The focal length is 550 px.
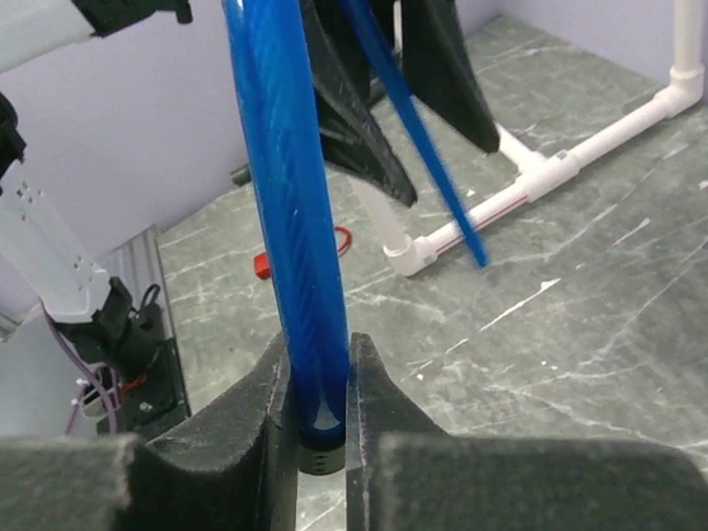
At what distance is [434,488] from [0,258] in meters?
1.043

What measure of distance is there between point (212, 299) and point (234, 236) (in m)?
0.118

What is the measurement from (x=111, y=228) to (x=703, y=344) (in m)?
0.861

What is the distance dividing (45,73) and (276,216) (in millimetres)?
817

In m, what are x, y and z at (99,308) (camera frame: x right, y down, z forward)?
(-0.292, 0.049, 0.628)

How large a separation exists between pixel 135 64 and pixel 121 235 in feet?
0.976

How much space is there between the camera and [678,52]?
0.605 meters

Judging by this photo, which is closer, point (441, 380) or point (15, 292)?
point (441, 380)

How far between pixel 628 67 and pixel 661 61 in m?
0.059

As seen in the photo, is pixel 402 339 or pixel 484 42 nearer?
pixel 402 339

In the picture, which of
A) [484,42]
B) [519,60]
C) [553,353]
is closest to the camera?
[553,353]

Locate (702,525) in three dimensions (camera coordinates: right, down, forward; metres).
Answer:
(0.019, 0.015, 0.030)

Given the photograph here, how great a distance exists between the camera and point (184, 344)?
29.19 inches

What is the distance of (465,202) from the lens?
27.45 inches

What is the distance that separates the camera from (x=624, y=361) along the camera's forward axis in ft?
1.622

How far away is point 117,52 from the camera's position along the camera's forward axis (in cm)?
77.0

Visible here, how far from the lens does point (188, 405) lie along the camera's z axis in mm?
669

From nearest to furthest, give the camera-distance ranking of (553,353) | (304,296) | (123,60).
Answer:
(304,296) → (553,353) → (123,60)

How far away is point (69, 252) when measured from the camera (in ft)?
1.890

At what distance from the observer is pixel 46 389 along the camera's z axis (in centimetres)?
79.4

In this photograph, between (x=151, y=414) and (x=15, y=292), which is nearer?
(x=151, y=414)

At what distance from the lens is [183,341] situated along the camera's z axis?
746mm

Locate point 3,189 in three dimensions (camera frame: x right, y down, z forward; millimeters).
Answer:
(-313, -67, 486)
